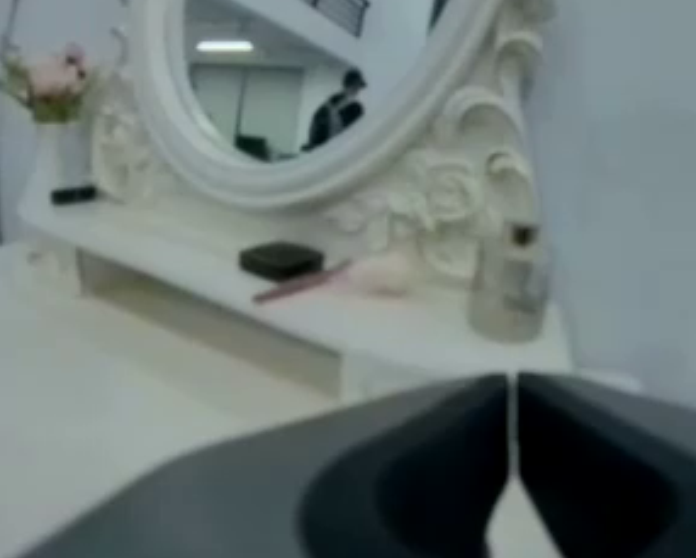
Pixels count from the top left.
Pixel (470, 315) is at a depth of 29.5 cm.
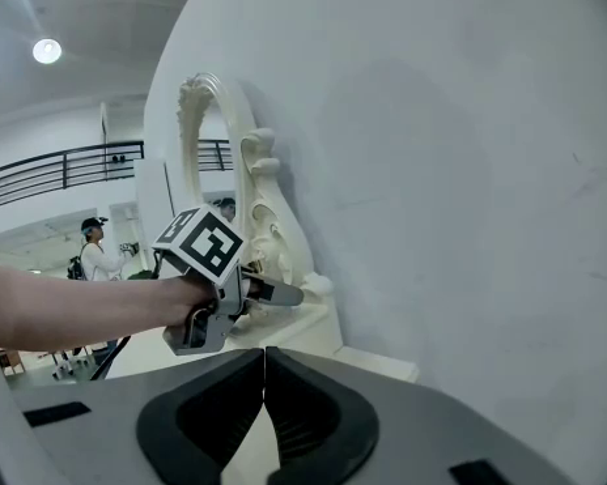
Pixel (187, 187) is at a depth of 73.5 cm.
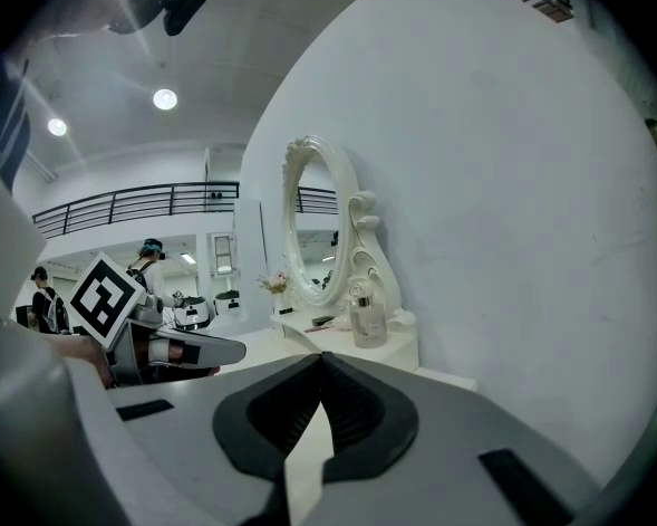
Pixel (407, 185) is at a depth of 35.0 cm.
